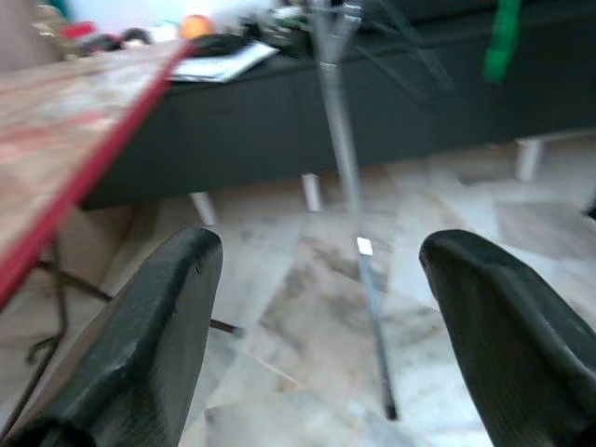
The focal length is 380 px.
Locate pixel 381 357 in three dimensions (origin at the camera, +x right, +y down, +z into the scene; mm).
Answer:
(165, 279, 782)

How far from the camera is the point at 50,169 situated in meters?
0.35

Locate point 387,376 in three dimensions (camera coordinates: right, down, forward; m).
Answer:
(0.180, 0.322, 0.787)

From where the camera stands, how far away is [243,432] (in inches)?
32.85

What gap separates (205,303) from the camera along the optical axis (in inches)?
3.50

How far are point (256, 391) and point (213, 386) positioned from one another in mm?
112

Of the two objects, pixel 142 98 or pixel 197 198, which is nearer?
pixel 142 98

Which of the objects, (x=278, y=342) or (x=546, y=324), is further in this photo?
(x=278, y=342)

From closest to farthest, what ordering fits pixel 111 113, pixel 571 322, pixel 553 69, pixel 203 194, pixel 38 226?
pixel 571 322, pixel 38 226, pixel 111 113, pixel 553 69, pixel 203 194

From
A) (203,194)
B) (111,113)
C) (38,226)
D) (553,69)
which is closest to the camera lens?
(38,226)

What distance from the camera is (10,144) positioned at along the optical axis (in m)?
0.40

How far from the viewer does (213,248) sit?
0.321 ft

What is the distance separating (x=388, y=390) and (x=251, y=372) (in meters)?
0.34

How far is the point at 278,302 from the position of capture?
42.76 inches

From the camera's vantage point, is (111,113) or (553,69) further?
(553,69)

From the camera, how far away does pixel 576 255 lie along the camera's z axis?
1.01 meters

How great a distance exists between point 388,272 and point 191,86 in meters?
0.74

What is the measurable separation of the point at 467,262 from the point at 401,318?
94.9 centimetres

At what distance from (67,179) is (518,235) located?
3.773 feet

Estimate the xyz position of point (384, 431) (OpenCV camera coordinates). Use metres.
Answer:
(0.172, 0.436, 0.785)

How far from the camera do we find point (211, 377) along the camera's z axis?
3.101 ft

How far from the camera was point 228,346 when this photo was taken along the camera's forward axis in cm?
100.3

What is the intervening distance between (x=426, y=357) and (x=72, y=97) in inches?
34.03
